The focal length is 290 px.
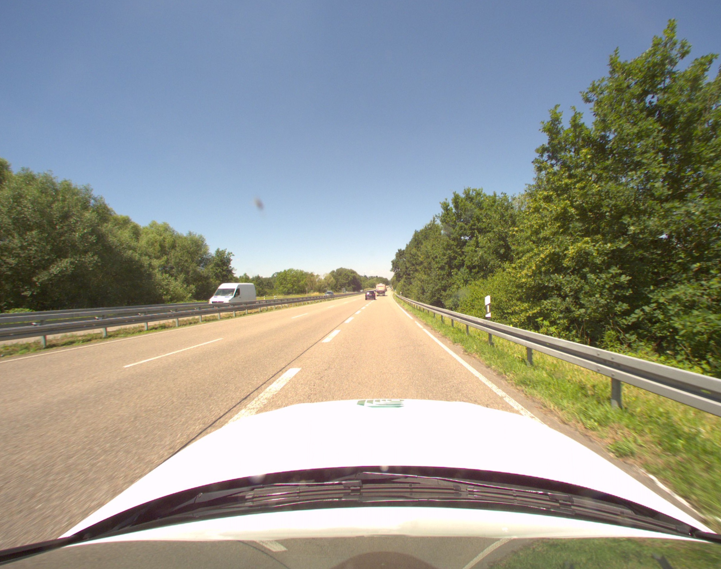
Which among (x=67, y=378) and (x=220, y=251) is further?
(x=220, y=251)

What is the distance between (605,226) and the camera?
25.7ft

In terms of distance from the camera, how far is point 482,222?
775 inches

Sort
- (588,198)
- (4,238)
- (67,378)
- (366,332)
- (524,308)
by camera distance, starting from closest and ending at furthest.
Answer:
(67,378), (588,198), (524,308), (366,332), (4,238)

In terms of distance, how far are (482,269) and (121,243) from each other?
125ft

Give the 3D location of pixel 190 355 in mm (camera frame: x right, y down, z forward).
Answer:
(-4260, 1786, 7607)

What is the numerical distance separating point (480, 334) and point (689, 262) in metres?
5.10

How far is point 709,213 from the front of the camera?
17.5ft

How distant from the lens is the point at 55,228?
26587 mm

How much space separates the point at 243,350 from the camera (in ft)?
26.8

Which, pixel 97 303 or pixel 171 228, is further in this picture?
pixel 171 228

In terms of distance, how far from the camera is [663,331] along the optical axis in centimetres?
703

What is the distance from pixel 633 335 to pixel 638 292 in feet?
3.48

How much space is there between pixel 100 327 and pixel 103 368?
6366mm

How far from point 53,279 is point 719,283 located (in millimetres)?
36504

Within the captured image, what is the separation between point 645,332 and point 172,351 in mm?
12014

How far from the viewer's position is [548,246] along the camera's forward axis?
8.15 meters

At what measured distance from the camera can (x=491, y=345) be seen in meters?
7.32

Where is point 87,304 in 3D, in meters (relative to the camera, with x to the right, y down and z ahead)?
(-25.69, 1.94, 29.16)

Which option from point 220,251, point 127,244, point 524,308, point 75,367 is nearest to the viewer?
point 75,367

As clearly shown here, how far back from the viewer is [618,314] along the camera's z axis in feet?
22.9

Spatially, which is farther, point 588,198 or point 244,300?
point 244,300

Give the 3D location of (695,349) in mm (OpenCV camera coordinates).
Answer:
(7152, 1380, 5758)
